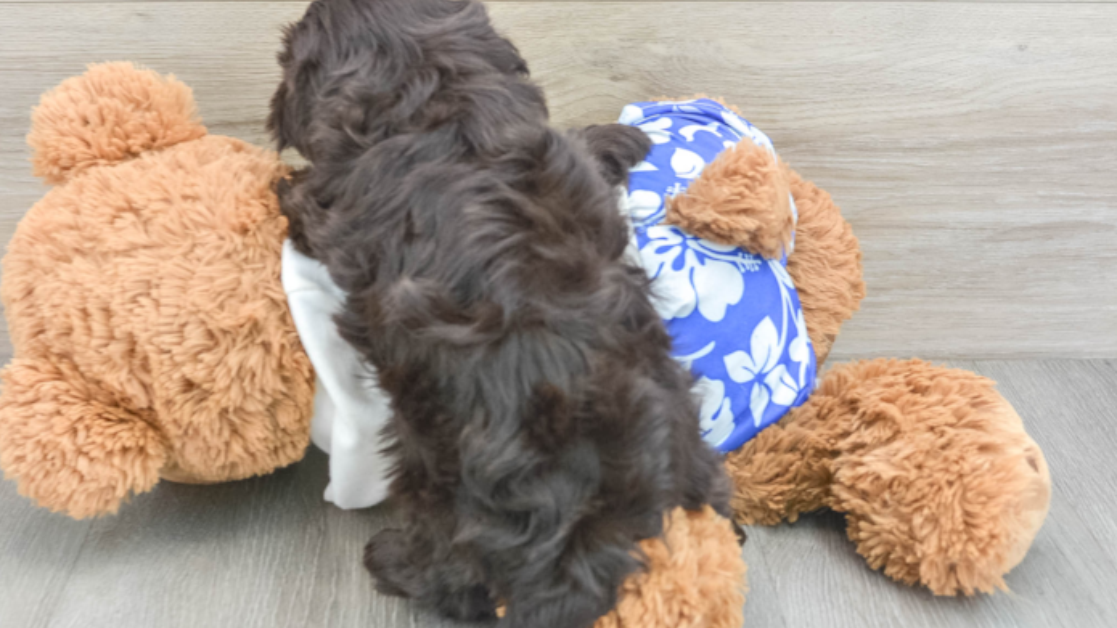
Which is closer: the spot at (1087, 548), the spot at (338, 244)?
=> spot at (338, 244)
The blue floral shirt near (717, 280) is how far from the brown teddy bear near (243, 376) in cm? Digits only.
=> 20.9
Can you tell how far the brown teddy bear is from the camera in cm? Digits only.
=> 57.4
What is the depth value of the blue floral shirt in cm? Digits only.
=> 59.1
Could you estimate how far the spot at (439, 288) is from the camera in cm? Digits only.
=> 51.5
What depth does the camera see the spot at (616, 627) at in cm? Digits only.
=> 52.9
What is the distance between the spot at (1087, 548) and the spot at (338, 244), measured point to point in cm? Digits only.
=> 37.8
